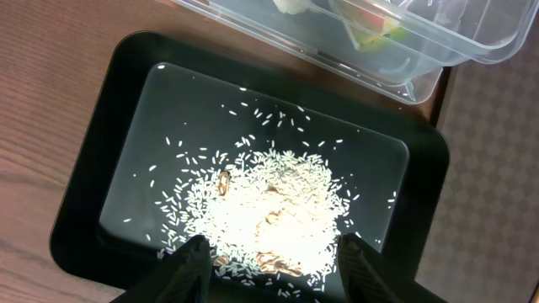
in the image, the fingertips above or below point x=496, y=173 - Below.
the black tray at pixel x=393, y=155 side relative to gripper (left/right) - Right.
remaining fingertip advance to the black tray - 0.155 m.
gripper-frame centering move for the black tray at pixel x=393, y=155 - Right 0.113 m, down 0.041 m.
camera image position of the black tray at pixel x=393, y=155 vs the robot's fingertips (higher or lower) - Higher.
